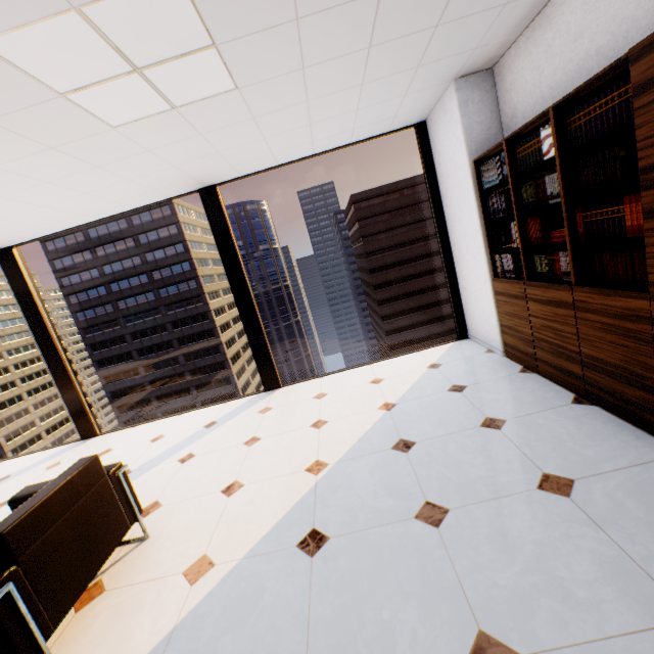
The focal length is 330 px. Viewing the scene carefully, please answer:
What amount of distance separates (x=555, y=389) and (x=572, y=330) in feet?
2.12

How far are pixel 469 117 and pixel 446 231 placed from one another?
4.66 feet

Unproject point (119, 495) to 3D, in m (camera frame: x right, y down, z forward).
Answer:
(-1.49, 1.20, 2.34)

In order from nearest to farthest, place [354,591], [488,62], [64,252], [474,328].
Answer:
[354,591], [488,62], [474,328], [64,252]

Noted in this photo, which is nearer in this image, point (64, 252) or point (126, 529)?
point (126, 529)

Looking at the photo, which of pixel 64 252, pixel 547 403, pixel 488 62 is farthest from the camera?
pixel 64 252

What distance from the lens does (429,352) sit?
15.4ft

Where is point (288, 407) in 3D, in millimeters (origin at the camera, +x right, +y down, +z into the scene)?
(-487, 1020, 4156)

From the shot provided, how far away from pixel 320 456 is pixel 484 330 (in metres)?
2.68

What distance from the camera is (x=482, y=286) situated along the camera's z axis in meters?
3.90

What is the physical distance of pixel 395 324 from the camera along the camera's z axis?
204ft

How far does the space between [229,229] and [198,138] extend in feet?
5.07

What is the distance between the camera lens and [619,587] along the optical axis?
4.49 ft

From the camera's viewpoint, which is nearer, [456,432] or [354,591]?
[354,591]

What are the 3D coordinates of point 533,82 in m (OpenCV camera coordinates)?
(1.77, -2.10, 2.80)

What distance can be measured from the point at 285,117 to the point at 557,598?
3803 mm

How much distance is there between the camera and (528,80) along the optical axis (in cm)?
285

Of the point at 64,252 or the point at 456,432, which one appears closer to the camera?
the point at 456,432

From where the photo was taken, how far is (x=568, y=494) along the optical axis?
1.86 meters

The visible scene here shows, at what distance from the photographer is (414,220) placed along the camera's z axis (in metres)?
58.4

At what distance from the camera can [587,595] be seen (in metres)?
1.37

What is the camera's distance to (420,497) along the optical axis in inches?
84.0

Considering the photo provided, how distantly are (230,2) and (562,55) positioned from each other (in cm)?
242
